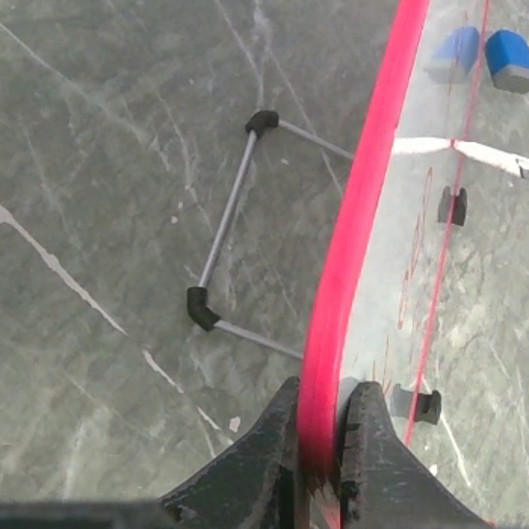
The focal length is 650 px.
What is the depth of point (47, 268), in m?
0.322
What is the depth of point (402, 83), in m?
0.120
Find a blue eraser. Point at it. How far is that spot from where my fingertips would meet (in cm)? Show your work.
Where the fingertips would meet: at (332, 392), depth ≈ 14.9 cm
Blue eraser: at (510, 61), depth ≈ 57.7 cm
Ahead = object depth − fingertip depth = 57.7 − 14.9 = 42.8 cm
Right of the fingertips ≈ 14.0 cm
Down from the fingertips ≈ -24.4 cm
Straight-line distance = √(ahead² + right² + down²) = √(42.8² + 14.0² + (-24.4)²) = 51.2 cm
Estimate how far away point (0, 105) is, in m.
0.330
